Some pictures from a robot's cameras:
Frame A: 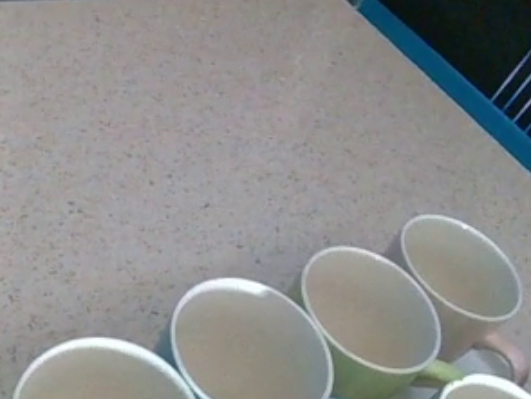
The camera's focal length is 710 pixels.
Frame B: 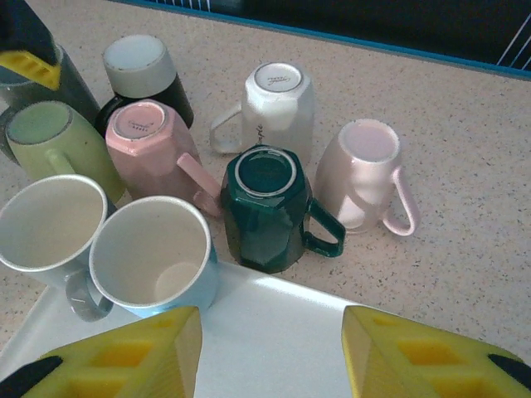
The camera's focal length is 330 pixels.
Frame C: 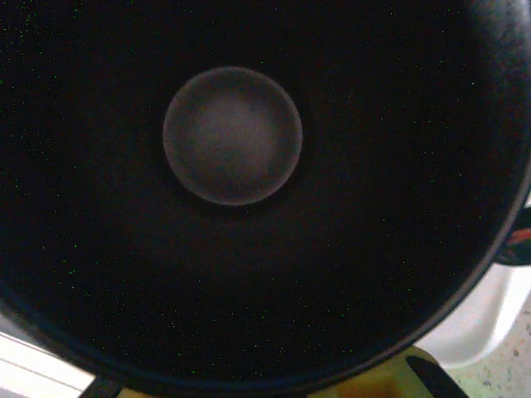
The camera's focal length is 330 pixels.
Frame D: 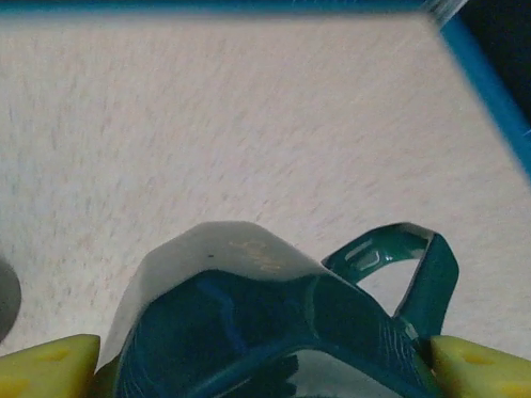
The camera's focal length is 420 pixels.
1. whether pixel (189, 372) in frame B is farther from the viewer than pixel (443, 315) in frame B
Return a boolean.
False
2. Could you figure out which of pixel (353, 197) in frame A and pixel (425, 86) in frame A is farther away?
It would be pixel (425, 86) in frame A.
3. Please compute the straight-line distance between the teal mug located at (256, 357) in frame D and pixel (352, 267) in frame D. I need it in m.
Somewhere around 0.085 m.
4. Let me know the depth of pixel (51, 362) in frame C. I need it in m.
Depth: 0.144 m.
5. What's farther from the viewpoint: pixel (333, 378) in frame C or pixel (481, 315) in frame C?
It's pixel (481, 315) in frame C.
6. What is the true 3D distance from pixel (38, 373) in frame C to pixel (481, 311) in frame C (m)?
Around 0.216 m.
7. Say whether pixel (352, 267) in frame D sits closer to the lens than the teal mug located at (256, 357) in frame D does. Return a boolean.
False
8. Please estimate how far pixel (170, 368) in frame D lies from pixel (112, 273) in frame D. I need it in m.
The distance is about 0.291 m.
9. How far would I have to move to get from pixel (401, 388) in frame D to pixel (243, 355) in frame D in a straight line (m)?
I'd say 0.027 m.
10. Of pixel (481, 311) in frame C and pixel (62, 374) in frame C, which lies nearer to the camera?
Closer: pixel (62, 374) in frame C
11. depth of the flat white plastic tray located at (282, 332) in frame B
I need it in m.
I'd say 0.290 m.
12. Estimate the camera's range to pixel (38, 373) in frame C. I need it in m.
About 0.143 m.
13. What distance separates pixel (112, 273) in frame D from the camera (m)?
Maybe 0.332 m.
